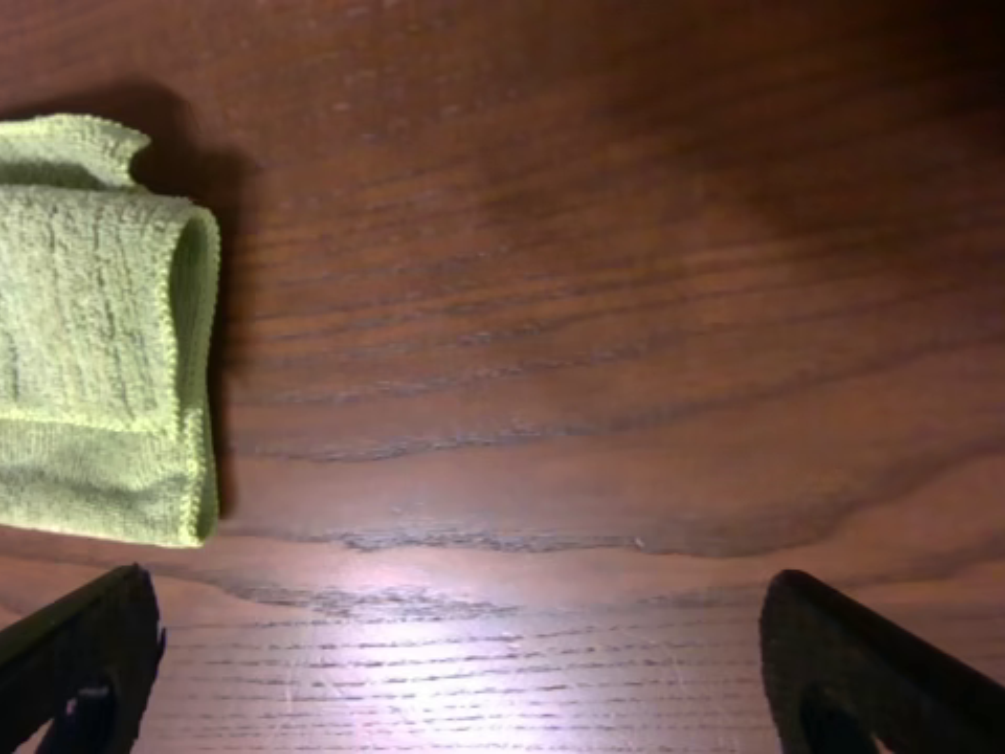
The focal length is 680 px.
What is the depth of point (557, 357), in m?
0.172
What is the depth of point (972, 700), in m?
0.061
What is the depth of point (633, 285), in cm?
16.6
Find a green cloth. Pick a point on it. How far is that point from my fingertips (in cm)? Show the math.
Where the fingertips would meet: pixel (448, 623), depth ≈ 9.5 cm
Green cloth: pixel (3, 279), depth ≈ 18.7 cm
Ahead = object depth − fingertip depth = 18.7 − 9.5 = 9.2 cm
Right of the fingertips ≈ -12.4 cm
Down from the fingertips ≈ -6.1 cm
Total distance = √(ahead² + right² + down²) = √(9.2² + (-12.4)² + (-6.1)²) = 16.6 cm
